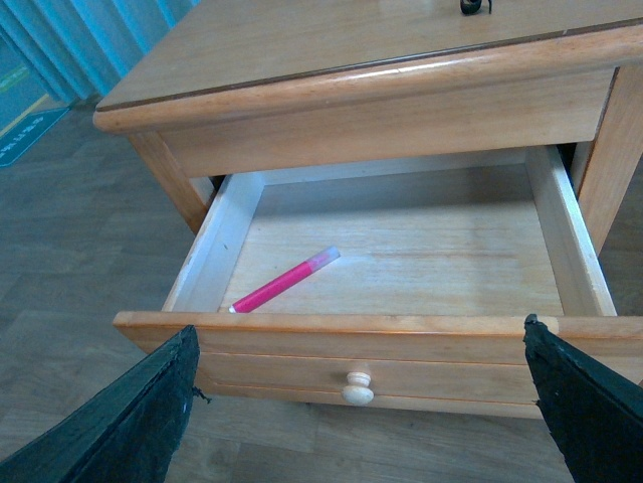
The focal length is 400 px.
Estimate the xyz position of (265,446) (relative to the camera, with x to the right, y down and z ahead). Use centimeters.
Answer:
(-8.8, 31.3, 62.4)

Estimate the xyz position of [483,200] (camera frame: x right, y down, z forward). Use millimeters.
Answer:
(177, -50, 436)

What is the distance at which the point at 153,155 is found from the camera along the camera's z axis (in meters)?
0.40

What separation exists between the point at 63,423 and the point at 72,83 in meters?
2.21

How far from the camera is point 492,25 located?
287 millimetres

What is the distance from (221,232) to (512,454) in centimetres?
48.3

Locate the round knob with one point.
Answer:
(359,386)

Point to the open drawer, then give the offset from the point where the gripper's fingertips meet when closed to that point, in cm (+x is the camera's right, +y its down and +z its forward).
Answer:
(402, 337), offset (4.2, 3.4, 14.9)

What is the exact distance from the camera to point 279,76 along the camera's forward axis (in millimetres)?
314

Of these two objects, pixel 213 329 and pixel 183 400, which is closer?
pixel 183 400

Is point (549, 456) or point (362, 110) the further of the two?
point (549, 456)

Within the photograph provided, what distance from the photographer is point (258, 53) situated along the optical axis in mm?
356

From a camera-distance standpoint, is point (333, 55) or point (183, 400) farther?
point (333, 55)

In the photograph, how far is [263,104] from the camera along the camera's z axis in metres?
0.32

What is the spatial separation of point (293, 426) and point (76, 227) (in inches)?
37.05

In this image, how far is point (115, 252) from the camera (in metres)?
1.06

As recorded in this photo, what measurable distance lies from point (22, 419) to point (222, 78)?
83.0 centimetres

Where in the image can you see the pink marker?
(283,281)

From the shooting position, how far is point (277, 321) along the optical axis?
0.27m

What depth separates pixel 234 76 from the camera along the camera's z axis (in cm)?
33.4
